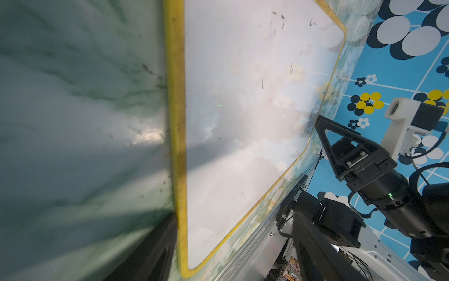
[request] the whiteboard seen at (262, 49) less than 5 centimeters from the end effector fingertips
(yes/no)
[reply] no
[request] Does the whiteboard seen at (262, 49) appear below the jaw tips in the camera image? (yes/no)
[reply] no
